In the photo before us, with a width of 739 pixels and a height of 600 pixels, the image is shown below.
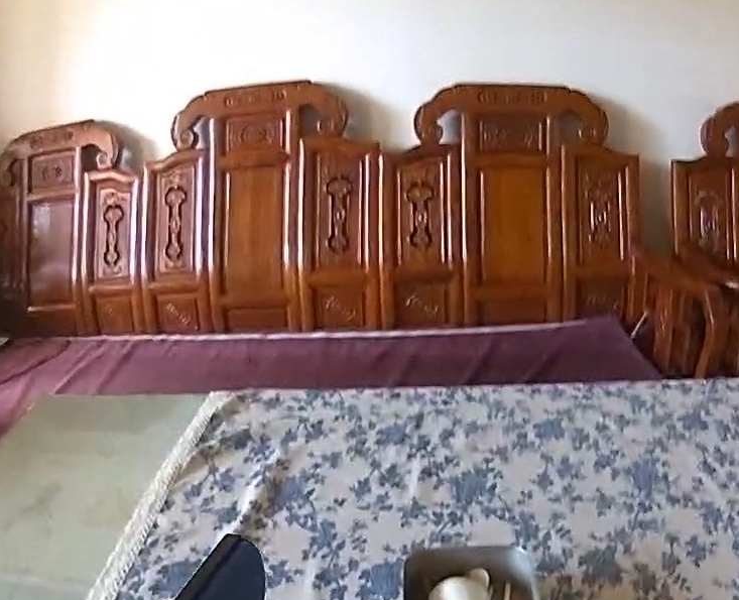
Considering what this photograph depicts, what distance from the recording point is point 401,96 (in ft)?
5.477

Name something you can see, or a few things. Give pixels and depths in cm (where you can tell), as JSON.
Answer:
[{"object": "bare glass tabletop", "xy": [42, 514]}, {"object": "white spoon", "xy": [461, 595], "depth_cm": 50.9}, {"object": "blue-flowered tablecloth", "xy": [617, 484], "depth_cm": 71.7}]

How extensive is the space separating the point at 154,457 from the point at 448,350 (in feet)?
2.651

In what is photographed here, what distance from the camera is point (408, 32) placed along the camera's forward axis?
161.9cm

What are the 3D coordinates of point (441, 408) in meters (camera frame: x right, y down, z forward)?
(0.111, 0.171, 0.963)

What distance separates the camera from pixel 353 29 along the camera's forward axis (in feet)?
5.362

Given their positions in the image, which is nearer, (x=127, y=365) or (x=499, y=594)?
(x=499, y=594)

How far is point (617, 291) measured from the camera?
1.596 m

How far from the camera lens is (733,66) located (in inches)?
58.99

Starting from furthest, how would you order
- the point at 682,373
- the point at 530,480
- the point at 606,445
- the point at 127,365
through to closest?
1. the point at 127,365
2. the point at 682,373
3. the point at 606,445
4. the point at 530,480

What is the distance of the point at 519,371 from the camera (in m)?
1.335

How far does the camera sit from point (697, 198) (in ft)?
5.089

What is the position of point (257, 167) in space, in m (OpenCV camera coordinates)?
(-0.323, -0.369, 1.705)

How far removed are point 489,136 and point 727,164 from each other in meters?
0.692

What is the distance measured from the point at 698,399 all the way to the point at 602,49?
109.3 cm

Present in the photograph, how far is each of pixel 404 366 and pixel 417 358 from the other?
0.172 ft

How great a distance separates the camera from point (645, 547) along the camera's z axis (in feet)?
1.952

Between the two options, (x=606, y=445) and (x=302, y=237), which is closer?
(x=606, y=445)
